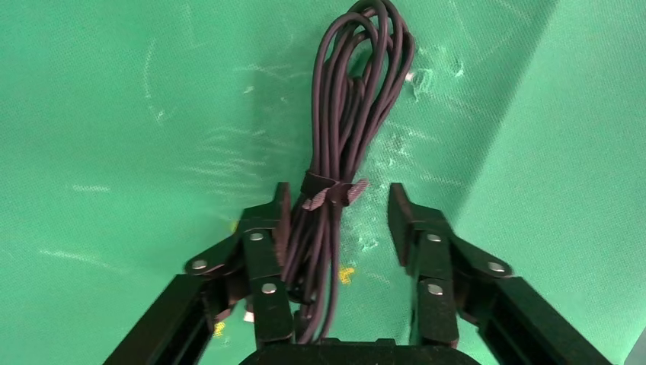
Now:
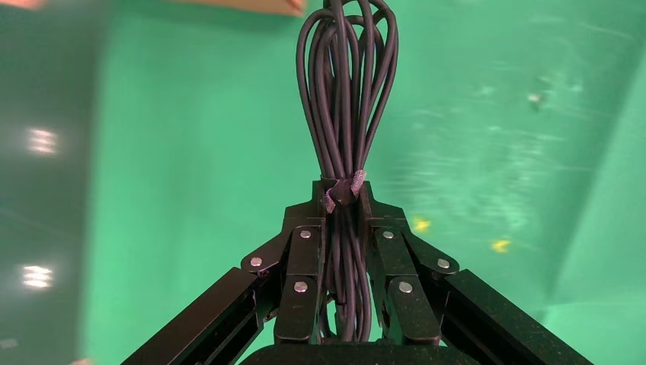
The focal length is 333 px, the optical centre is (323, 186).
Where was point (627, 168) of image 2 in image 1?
[499, 187]
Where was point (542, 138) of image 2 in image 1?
[412, 133]
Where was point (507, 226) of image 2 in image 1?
[357, 249]
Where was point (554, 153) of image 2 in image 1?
[423, 157]
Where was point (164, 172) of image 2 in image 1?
out of view
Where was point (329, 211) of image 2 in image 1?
on the gripper
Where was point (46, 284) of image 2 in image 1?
out of view
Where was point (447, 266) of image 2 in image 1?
on the gripper
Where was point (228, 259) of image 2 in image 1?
out of view
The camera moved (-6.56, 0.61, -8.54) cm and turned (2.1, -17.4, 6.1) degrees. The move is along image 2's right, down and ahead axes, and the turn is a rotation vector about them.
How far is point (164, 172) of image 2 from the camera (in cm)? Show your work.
Match in image 1: out of view, so can't triangulate
Estimated depth ≈ 32.2 cm
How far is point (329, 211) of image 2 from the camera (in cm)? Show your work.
Match in image 1: it moves with the camera, so can't triangulate
Estimated depth ≈ 14.7 cm
